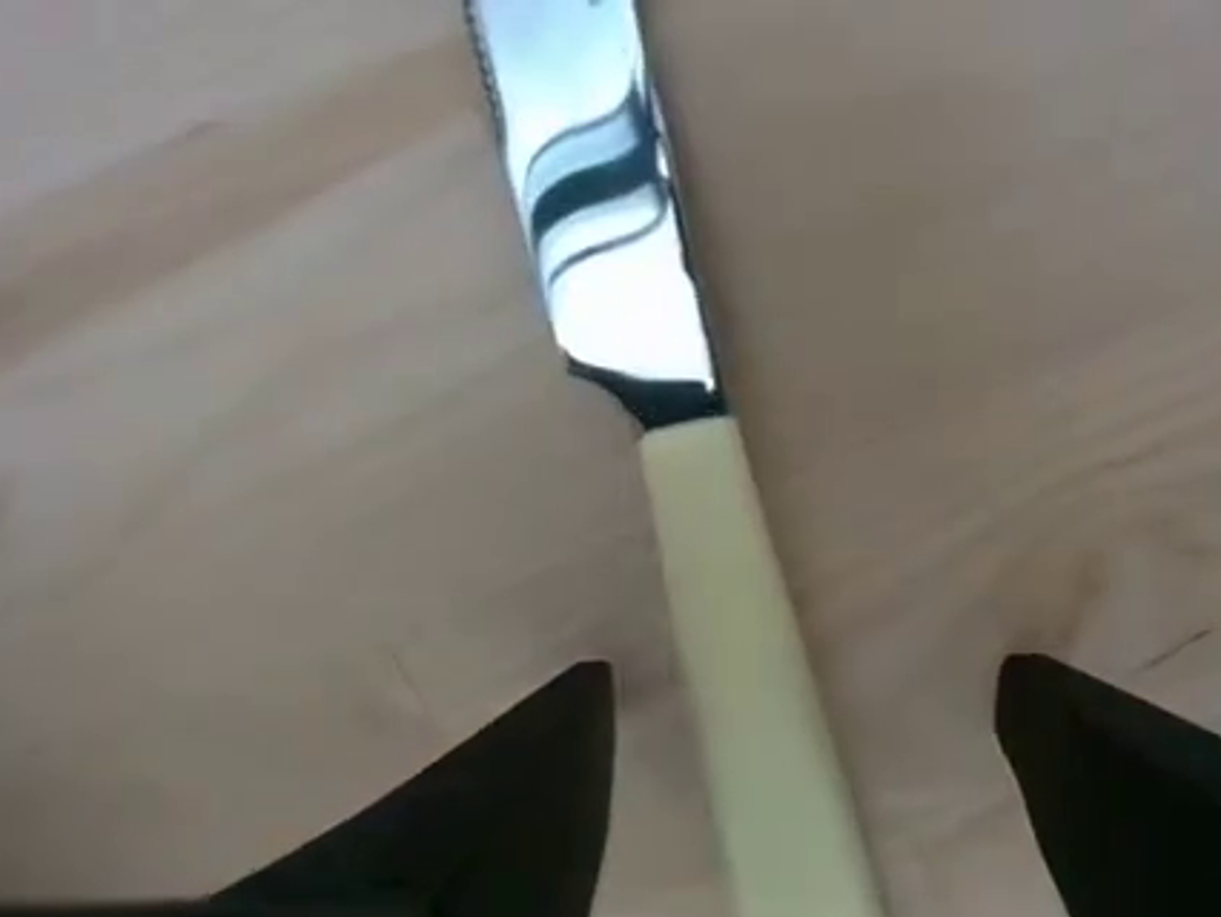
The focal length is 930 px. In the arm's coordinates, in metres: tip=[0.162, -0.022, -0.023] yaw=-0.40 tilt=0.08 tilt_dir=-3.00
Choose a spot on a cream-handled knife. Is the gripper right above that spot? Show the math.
Cream-handled knife: at (720, 631)
Where the gripper would land: (806, 687)
Offset right in the image ~ -0.010 m
Offset up in the image ~ 0.009 m
Image right, in the arm's axes = (cos(yaw), sin(yaw)) = (cos(-0.40), sin(-0.40)) = (0.921, -0.389)
Image up, in the arm's axes = (-sin(yaw), cos(yaw)) = (0.389, 0.921)
Move = offset right * image right + offset up * image up = -0.010 * (0.921, -0.389) + 0.009 * (0.389, 0.921) = (-0.006, 0.012) m
Goal = tip + move = (0.162, -0.022) + (-0.006, 0.012) = (0.156, -0.010) m
Distance to move = sqrt((-0.006)**2 + 0.012**2) = 0.013 m
Lined up (within 0.02 m)? 0.013 < 0.02, so yes
